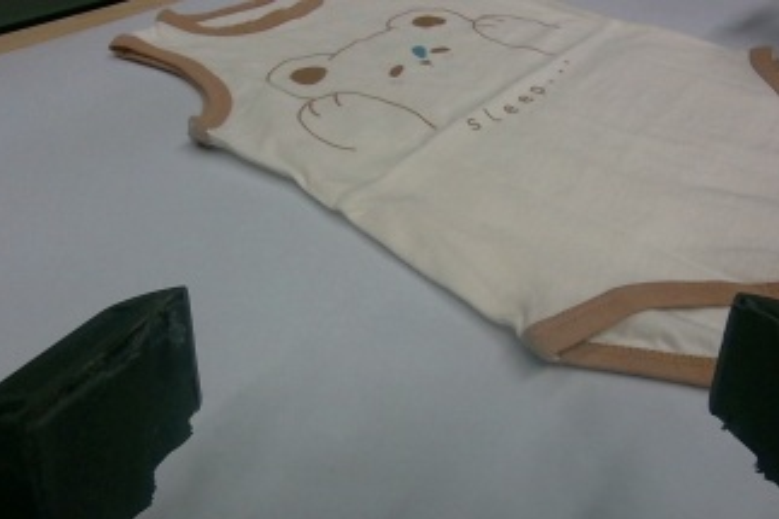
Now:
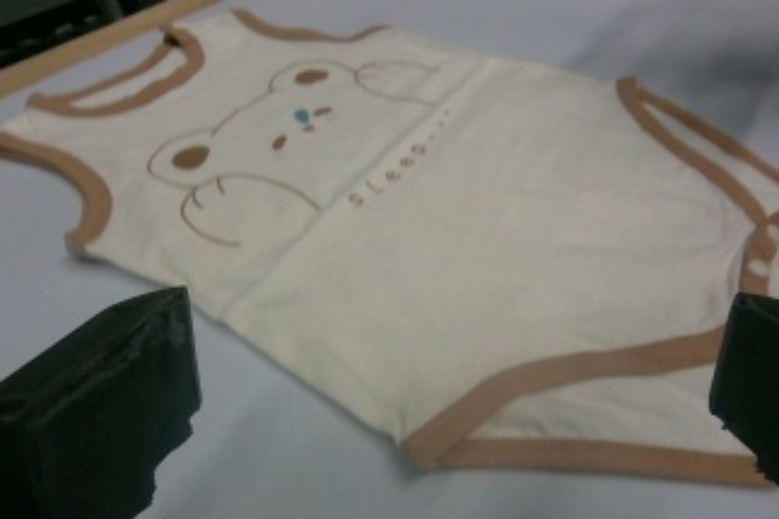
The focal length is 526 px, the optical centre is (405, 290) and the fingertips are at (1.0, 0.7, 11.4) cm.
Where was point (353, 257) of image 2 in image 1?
[470, 171]
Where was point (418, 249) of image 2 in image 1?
[538, 172]
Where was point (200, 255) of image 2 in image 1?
[315, 152]
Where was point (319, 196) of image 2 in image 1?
[435, 118]
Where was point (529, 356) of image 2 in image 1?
[657, 276]
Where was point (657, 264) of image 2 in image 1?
out of view
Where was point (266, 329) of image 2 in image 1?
[381, 219]
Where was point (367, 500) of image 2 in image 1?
[484, 381]
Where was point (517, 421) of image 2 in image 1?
[646, 332]
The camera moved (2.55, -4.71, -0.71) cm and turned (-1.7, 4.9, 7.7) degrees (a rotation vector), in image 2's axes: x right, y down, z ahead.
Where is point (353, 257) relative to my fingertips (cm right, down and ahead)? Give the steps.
Match in image 1: (470, 171)
Lens distortion: small
Without the rotation = (470, 171) rotated by (1.7, -4.9, -7.7) degrees = (408, 151)
Shift in y = 151 - 257 = -106 px
Pixels from centre = 151 - 290 = -139 px
Depth = (focal length * move down - pixels from centre * move ahead) / shift = (526 * (-4.71) - (-139) * (-0.71)) / (-106) = (-2477.46 - 98.69) / (-106) = -2576.15 / (-106) = 24.3 cm
Right of the camera = (x - centre x) * depth / focal length = (353 - 405) * 24.3 / 526 = -2.4 cm
Down from the camera = (y - centre y) * depth / focal length = (257 - 290) * 24.3 / 526 = -1.5 cm
Offset = (right, down, depth) - fingertips = (-2.4, -1.5, 24.3) - (1.0, 0.7, 11.4) = (-3.4, -2.2, 12.9) cm
Would closing now pinch that exact spot? no
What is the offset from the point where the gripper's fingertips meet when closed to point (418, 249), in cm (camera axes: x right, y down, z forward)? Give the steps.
Match in image 1: (538, 172)
Lens distortion: small
Without the rotation = (538, 172) rotated by (1.7, -4.9, -7.7) degrees = (474, 144)
Shift in y = 144 - 249 = -105 px
Pixels from centre = 144 - 290 = -146 px
Depth = (focal length * move down - pixels from centre * move ahead) / shift = (526 * (-4.71) - (-146) * (-0.71)) / (-105) = (-2477.46 - 103.66) / (-105) = -2581.12 / (-105) = 24.6 cm
Right of the camera = (x - centre x) * depth / focal length = (418 - 405) * 24.6 / 526 = 0.6 cm
Down from the camera = (y - centre y) * depth / focal length = (249 - 290) * 24.6 / 526 = -1.9 cm
Offset = (right, down, depth) - fingertips = (0.6, -1.9, 24.6) - (1.0, 0.7, 11.4) = (-0.4, -2.6, 13.2) cm
Would closing now pinch that exact spot? no
